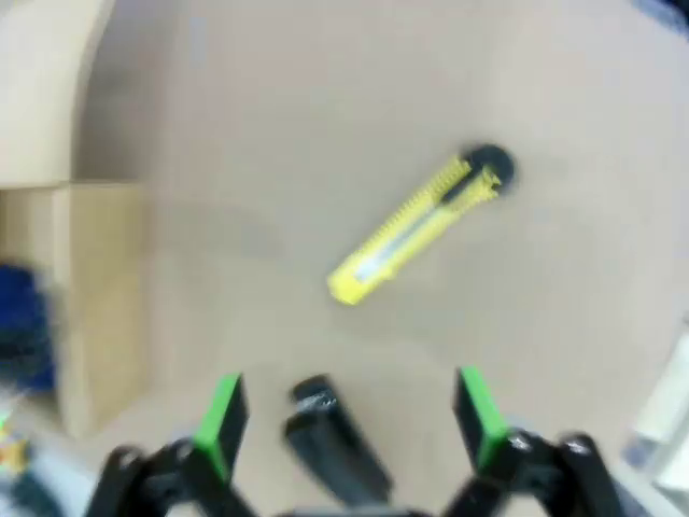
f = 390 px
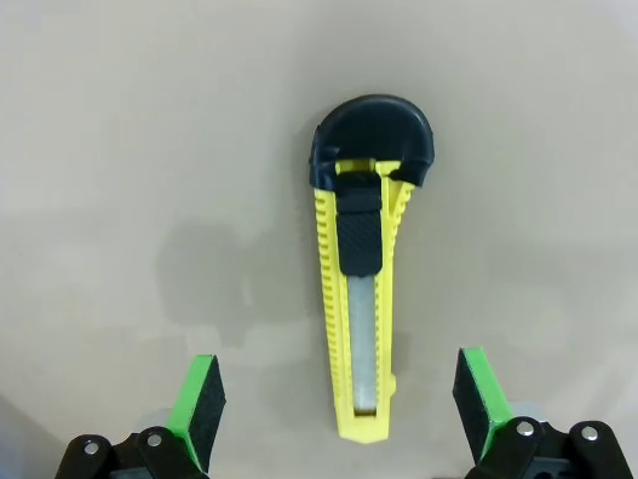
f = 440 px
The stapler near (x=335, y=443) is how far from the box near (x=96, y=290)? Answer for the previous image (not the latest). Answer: ~0.200 meters.
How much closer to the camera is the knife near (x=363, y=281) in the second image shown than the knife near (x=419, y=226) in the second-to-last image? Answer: 0.101 meters.
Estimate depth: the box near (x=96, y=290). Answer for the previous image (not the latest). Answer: ~0.239 meters.
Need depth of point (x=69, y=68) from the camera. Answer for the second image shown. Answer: ~0.126 meters.
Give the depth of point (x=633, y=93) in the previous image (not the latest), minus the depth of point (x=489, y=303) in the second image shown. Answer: 0.052 meters.
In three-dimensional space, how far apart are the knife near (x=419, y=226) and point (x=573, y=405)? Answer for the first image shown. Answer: ~0.194 meters.
